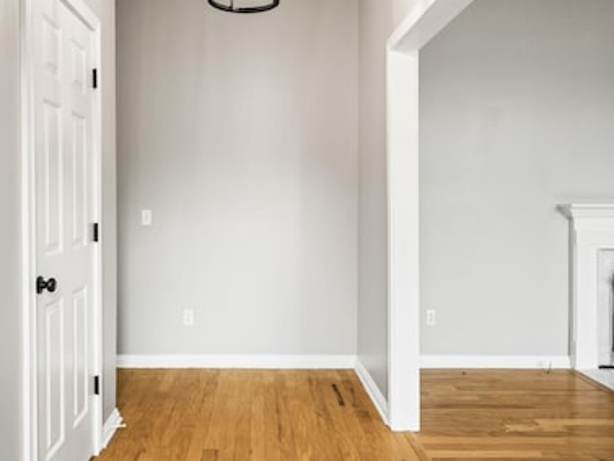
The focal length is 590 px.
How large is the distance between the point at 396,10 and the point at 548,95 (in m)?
1.69

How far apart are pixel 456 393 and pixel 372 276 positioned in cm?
88

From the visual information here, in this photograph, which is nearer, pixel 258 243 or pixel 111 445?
pixel 111 445

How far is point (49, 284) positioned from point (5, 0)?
3.22 feet

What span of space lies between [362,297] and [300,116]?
52.6 inches

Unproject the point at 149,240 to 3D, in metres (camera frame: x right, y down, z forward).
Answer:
(-1.13, 0.07, 4.15)

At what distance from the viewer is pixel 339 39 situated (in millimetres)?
4186

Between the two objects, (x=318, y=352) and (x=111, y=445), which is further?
(x=318, y=352)

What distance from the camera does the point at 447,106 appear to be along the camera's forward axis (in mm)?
4195

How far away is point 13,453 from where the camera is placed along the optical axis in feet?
6.09

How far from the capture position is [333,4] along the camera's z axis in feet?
13.7

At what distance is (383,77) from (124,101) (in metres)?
1.86

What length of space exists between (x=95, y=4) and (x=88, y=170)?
0.80 metres

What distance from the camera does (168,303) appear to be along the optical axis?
4192mm

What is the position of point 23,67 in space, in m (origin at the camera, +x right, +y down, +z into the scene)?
(-0.94, -0.54, 1.85)

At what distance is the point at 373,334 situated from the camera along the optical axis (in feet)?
12.2

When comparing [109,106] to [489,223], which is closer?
[109,106]

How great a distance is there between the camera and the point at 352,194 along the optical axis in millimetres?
4277

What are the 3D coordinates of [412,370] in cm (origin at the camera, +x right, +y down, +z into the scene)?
(55, 73, 322)

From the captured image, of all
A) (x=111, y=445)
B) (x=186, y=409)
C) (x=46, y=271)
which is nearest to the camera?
(x=46, y=271)

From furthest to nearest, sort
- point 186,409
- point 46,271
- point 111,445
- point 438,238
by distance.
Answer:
point 438,238, point 186,409, point 111,445, point 46,271

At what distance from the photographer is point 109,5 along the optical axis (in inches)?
116

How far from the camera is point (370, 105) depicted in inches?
148
